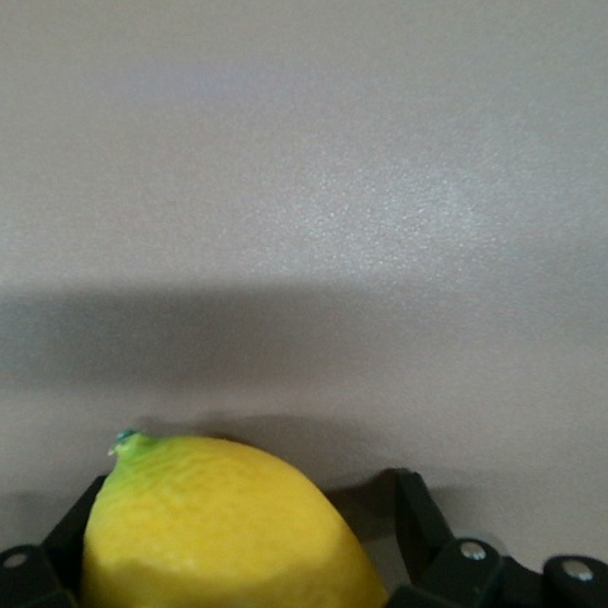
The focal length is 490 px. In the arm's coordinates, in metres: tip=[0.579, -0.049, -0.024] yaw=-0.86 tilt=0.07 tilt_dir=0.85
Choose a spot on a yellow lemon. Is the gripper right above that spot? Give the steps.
Yellow lemon: pixel (221, 525)
Going straight down, the gripper lands at: (260, 484)
Gap right in the picture ≈ -0.006 m
Gap up in the picture ≈ 0.013 m (measured in the arm's xy plane; from this camera angle, the point appears below the landing spot)
Picture right, in the arm's axes = (cos(yaw), sin(yaw)) = (cos(-0.86), sin(-0.86)) = (0.652, -0.758)
Picture up, in the arm's axes = (-sin(yaw), cos(yaw)) = (0.758, 0.652)
Move = gap right × picture right + gap up × picture up = -0.006 × (0.652, -0.758) + 0.013 × (0.758, 0.652) = (0.006, 0.013) m
Target = tip + move = (0.579, -0.049) + (0.006, 0.013) = (0.585, -0.036) m
Distance to move = √(0.006² + 0.013²) = 0.014 m
Lined up (within 0.02 m)? 0.014 < 0.02, so yes
